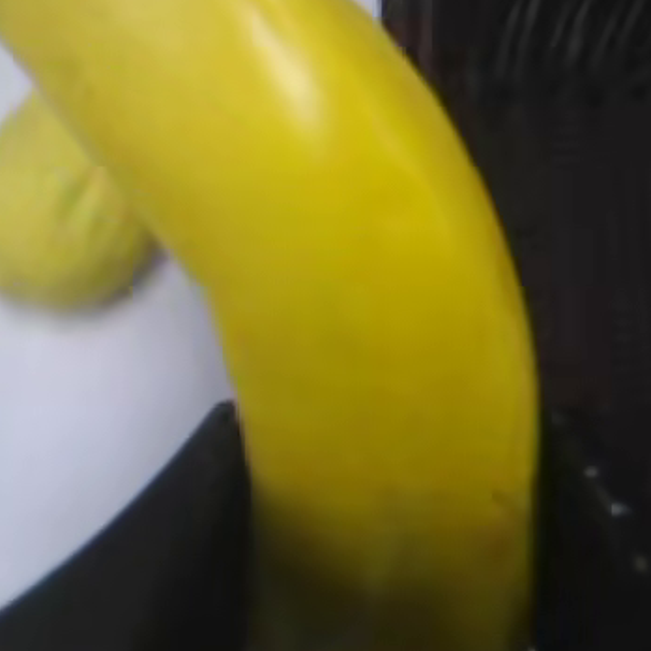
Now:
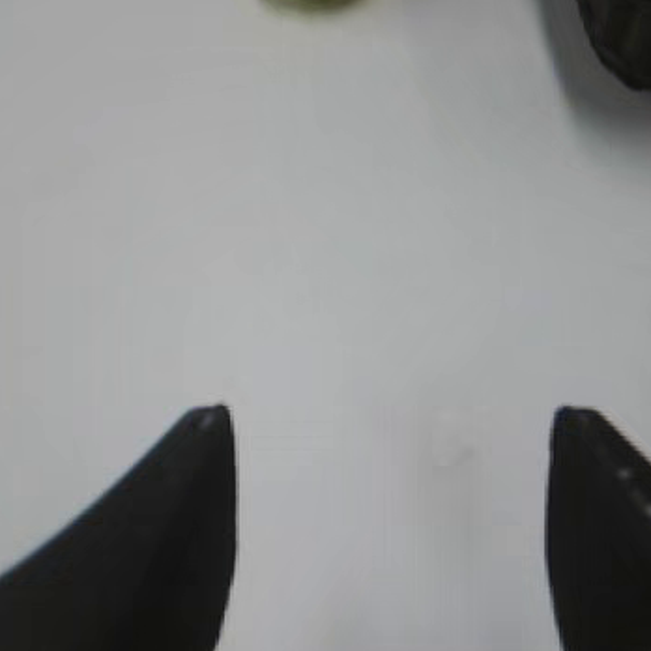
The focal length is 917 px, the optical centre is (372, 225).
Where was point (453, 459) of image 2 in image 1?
out of view
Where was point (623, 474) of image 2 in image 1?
on the gripper
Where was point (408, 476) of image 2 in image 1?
out of view
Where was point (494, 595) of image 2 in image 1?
out of view
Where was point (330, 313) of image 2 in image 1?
out of view
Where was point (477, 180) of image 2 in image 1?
hidden
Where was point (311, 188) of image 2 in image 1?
hidden
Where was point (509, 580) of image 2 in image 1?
out of view
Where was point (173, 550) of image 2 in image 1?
on the gripper
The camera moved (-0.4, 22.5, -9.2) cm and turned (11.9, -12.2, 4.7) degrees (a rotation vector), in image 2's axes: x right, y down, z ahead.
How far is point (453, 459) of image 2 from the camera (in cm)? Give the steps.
Match in image 1: out of view, so can't triangulate
Depth by eye ~ 33.1 cm
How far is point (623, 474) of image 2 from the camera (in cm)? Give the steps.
Match in image 1: it moves with the camera, so can't triangulate
Depth by eye ~ 9.8 cm
